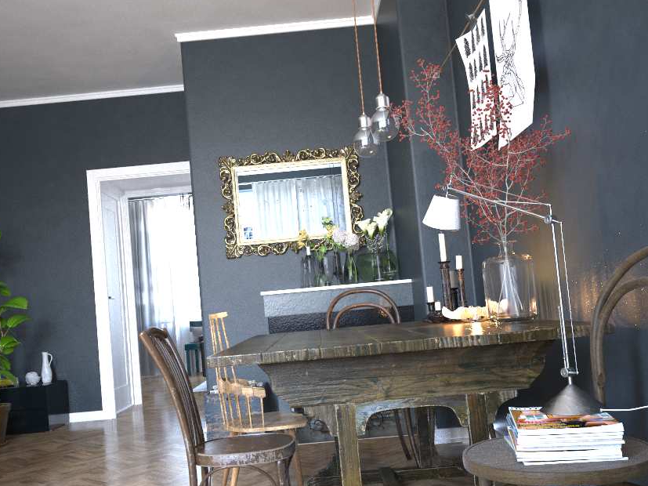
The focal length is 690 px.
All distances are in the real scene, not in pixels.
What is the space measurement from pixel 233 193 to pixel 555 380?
9.94ft

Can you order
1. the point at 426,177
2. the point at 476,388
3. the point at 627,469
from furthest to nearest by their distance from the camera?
the point at 426,177
the point at 476,388
the point at 627,469

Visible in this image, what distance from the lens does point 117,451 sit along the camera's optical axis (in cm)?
454

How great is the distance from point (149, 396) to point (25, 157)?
3.00m

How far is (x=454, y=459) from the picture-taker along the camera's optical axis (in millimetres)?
3549

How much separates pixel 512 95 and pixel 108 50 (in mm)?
3769

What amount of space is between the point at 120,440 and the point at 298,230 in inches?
78.8

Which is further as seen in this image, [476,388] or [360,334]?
[360,334]

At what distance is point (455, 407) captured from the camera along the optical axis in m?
2.06

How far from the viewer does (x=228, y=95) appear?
5307 mm

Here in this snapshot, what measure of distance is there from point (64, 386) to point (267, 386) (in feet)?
7.04

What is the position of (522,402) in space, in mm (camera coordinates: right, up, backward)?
(943, -760, -3315)

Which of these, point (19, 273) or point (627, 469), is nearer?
point (627, 469)

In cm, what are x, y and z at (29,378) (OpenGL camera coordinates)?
(-255, -117, -589)

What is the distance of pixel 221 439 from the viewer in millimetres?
2438

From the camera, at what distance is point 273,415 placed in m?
3.05

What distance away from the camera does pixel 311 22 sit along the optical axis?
5.34 m

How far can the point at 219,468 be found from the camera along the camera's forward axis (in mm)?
2155

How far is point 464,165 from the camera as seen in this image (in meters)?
4.12

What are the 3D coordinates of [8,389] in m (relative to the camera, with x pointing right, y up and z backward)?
(-2.63, -1.23, -5.68)

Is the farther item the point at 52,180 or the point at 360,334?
the point at 52,180

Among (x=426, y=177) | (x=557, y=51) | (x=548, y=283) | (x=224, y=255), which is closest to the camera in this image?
(x=557, y=51)

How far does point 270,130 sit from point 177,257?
5971 millimetres
